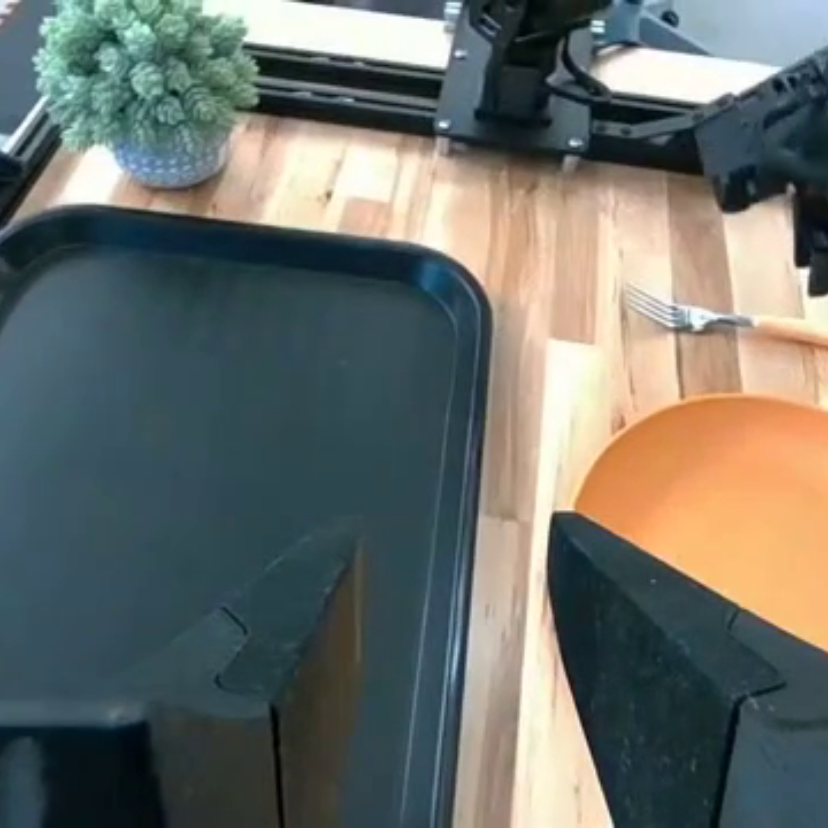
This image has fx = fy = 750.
Input: Which direction and how far sideways to align the fingertips with the tray at 189,389?
Output: Maybe 147 mm left.
Input: How far must the end effector move forward until its tips are level with the tray at 189,389?
Output: The tray at 189,389: 368 mm.
Input: Is the plate at 746,484 positioned less than 700 mm from the arm's fingertips? Write 1 for yes and 0 for no.
Output: 1
